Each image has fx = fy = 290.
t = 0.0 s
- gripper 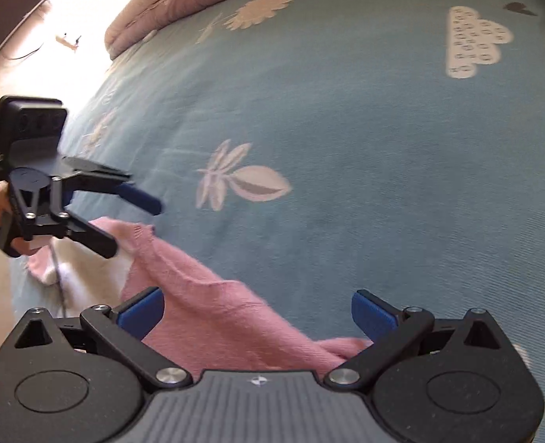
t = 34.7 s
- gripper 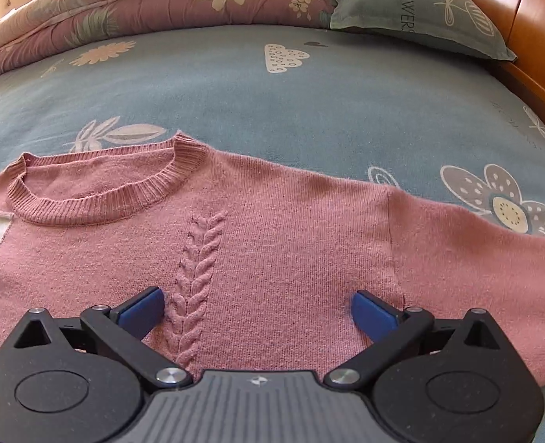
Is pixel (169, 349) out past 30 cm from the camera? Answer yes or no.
No
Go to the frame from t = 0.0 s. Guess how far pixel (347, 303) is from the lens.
16.8 cm
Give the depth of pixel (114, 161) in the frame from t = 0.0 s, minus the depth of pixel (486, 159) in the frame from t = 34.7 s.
18.0 cm
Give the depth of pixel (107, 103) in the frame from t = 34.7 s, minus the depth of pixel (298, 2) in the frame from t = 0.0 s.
-7.0 cm
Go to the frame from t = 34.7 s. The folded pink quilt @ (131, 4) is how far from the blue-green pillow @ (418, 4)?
64.2 cm
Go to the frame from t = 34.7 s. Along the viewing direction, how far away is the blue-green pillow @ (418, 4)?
40.4 cm
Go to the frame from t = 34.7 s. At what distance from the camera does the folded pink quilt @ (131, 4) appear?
50.2 cm
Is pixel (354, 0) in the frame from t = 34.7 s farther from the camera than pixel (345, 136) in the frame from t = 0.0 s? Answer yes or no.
Yes
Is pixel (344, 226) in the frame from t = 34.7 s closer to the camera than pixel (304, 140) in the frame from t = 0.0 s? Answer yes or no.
Yes
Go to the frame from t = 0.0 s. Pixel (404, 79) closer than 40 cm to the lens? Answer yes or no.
Yes
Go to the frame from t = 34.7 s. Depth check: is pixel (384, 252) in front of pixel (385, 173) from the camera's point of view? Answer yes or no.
Yes
